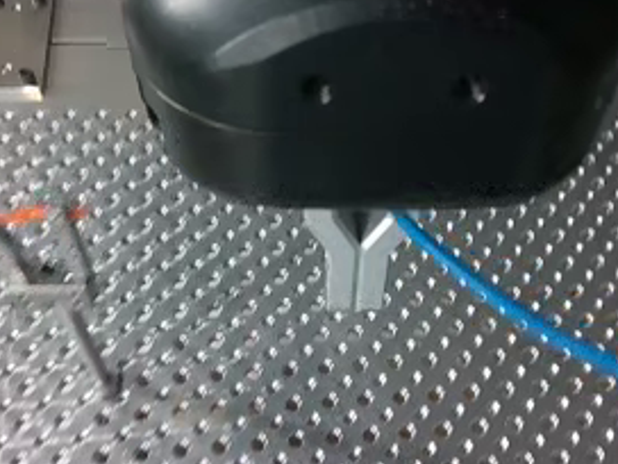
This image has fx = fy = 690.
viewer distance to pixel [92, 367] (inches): 13.5
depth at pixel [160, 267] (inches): 16.2
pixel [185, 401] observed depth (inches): 14.5
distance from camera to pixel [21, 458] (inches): 13.6
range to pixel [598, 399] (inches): 15.2
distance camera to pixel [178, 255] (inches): 16.4
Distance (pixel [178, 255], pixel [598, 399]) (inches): 10.1
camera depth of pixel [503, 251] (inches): 17.1
